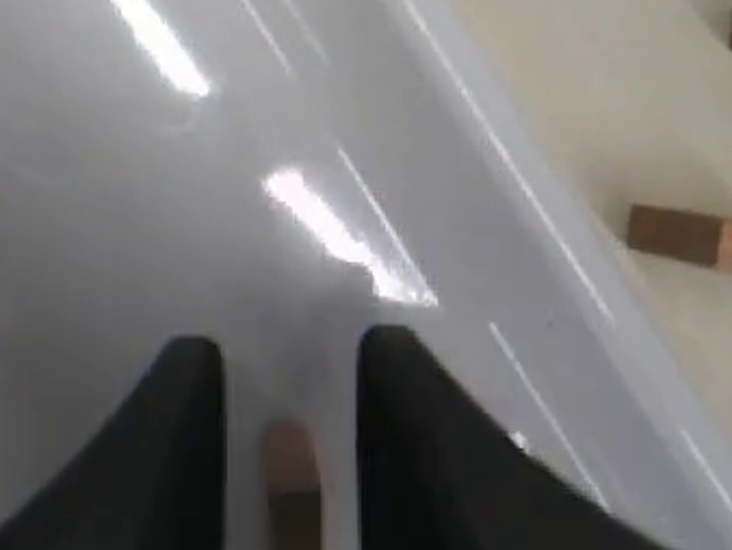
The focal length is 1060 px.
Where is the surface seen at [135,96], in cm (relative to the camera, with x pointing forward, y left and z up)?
(13.5, 3.0, 2.3)

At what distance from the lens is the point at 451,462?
8.9 centimetres

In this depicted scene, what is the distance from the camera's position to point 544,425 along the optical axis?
0.148m

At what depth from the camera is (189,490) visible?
3.57 inches

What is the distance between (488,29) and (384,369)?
2.20 inches

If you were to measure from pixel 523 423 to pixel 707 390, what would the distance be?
2.6 cm

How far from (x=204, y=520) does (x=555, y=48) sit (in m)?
0.078

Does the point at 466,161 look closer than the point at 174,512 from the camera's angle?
No

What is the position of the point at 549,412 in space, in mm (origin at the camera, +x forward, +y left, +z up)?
(148, -24, -18)

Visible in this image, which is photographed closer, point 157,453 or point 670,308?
point 157,453

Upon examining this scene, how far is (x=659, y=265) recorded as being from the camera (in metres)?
0.147

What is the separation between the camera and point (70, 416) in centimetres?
13.9

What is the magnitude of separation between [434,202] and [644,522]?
0.167 feet

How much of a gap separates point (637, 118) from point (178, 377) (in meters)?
0.076

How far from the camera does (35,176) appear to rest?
13.4 centimetres

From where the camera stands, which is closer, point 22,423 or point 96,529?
point 96,529

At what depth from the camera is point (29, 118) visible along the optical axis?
5.23 inches

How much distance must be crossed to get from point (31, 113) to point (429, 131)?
0.171 feet

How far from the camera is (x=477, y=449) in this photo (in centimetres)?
9.1

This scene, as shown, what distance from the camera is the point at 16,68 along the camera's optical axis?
0.132 meters

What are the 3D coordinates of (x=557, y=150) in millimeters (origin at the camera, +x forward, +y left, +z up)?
(144, -25, 17)
